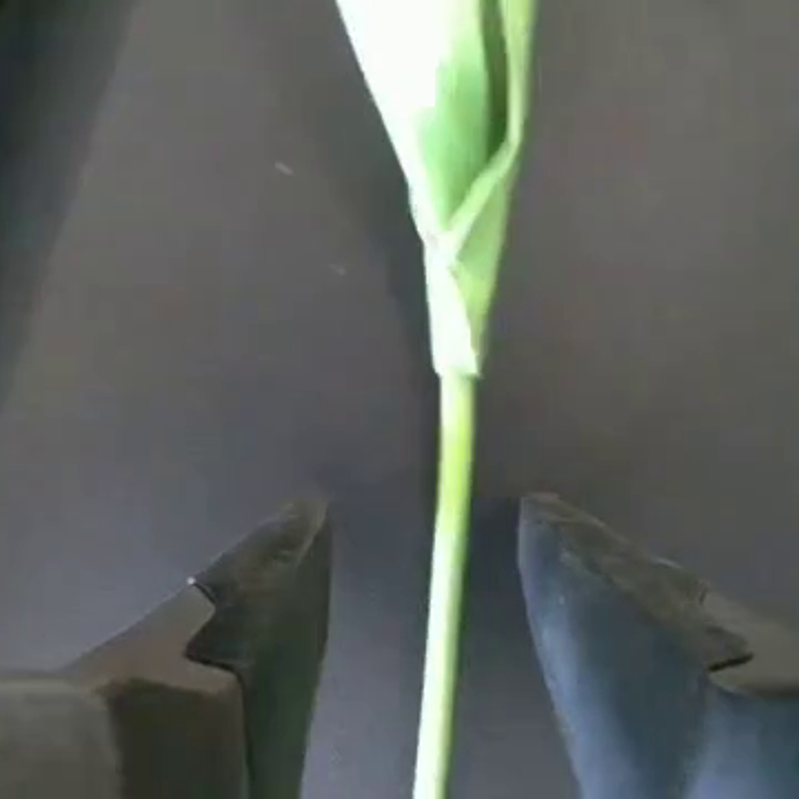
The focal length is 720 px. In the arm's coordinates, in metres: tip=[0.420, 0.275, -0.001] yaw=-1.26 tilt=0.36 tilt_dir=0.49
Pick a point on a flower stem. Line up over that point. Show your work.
Flower stem: pixel (442, 558)
Where the gripper would land: (435, 530)
Offset right in the image ~ 0.002 m
Offset up in the image ~ -0.004 m
Image right, in the arm's axes = (cos(yaw), sin(yaw)) = (cos(-1.26), sin(-1.26)) = (0.306, -0.952)
Image up, in the arm's axes = (-sin(yaw), cos(yaw)) = (0.952, 0.306)
Move = offset right * image right + offset up * image up = 0.002 * (0.306, -0.952) + (-0.004) * (0.952, 0.306) = (-0.003, -0.003) m
Target = tip + move = (0.420, 0.275) + (-0.003, -0.003) = (0.417, 0.272) m
Distance to move = sqrt((-0.003)**2 + (-0.003)**2) = 0.004 m
Lined up before the move (within 0.02 m)? 0.004 < 0.02, so yes
